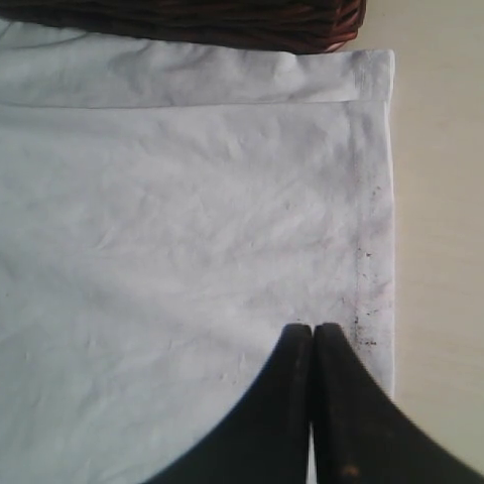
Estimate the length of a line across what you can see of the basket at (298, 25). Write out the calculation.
Physical size ~ 21.2 cm
Edges: (55, 26), (359, 26)
Apparent size = 359 - 55 = 304 px
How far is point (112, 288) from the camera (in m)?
0.28
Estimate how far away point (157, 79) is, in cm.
32.9
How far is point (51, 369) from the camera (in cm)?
26.4
